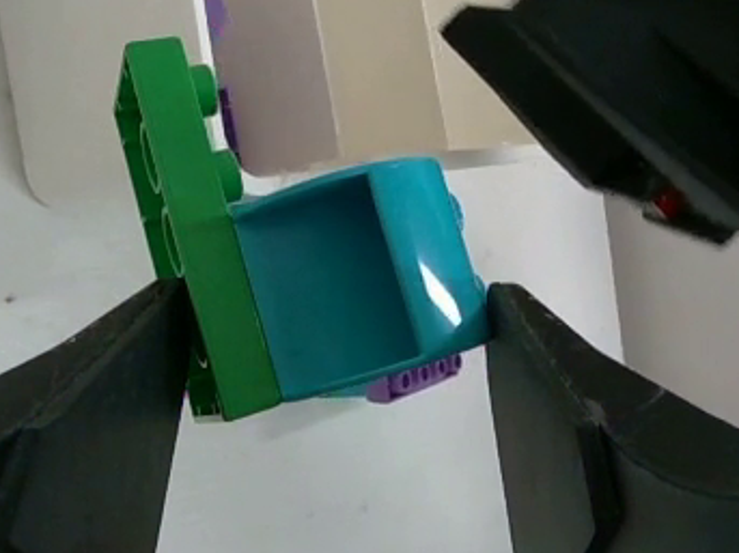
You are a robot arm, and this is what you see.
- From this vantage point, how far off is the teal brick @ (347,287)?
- 0.133m
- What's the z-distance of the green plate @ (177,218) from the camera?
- 0.135m
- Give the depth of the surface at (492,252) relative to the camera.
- 0.560m
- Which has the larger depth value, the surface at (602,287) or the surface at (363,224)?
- the surface at (602,287)
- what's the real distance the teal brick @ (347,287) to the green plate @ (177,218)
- 0.029m
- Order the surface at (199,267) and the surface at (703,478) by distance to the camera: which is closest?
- the surface at (703,478)
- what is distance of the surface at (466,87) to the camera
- 0.435m
